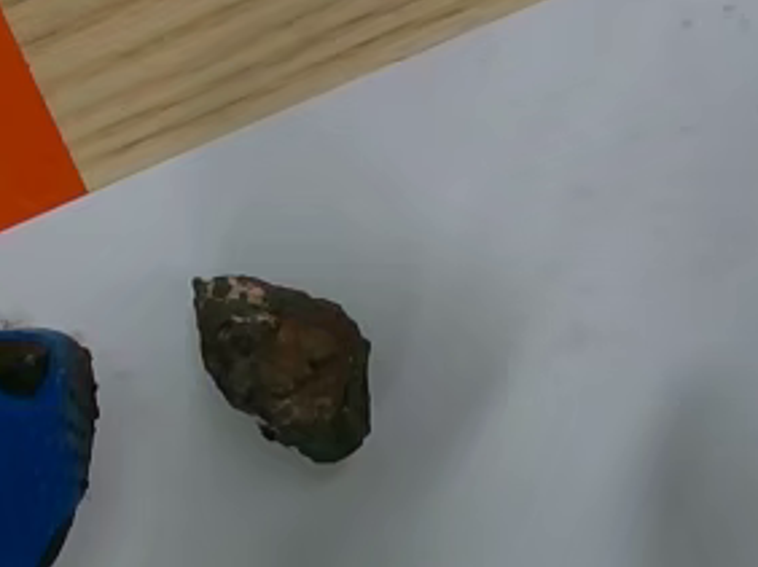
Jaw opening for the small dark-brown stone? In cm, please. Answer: 2.0 cm
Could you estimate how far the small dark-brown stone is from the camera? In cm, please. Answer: 12.5 cm
